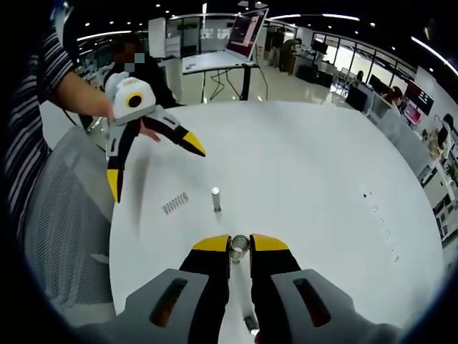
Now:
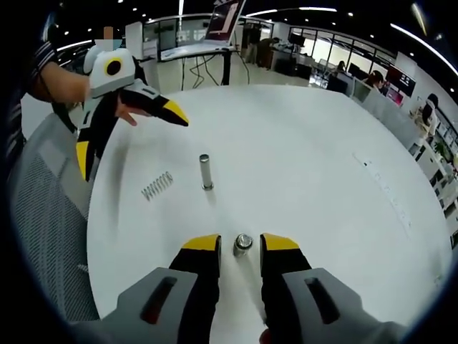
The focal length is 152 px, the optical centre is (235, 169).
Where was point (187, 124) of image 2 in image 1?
[204, 155]
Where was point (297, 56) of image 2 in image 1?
[319, 63]
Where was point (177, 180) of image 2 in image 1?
[192, 199]
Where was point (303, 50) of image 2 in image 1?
[326, 57]
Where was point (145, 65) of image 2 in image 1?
[167, 64]
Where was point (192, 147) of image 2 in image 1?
[207, 169]
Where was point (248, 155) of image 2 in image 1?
[255, 182]
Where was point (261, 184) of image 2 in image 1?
[261, 210]
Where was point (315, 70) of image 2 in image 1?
[337, 79]
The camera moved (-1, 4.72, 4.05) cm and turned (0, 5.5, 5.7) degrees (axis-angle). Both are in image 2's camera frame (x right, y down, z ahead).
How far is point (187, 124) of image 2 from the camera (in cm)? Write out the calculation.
In image 1: (204, 155)
Lens distortion: small
Corrected for the turn = (204, 155) rotated by (0, -5.5, -5.7) degrees = (187, 159)
Disparity in y = 159 - 124 = 35 px
Pixels from centre = 159 - 169 = -10 px
Depth = (focal length * move down - pixels from centre * move ahead) / disparity = (152 * 4.72 - (-10) * 4.05) / 35 = (717.44 - (-40.5)) / 35 = 757.94 / 35 = 21.7 cm
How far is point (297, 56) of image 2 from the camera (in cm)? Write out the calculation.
In image 1: (319, 63)
Lens distortion: too large to triangulate
Depth by eye ~ 348.0 cm
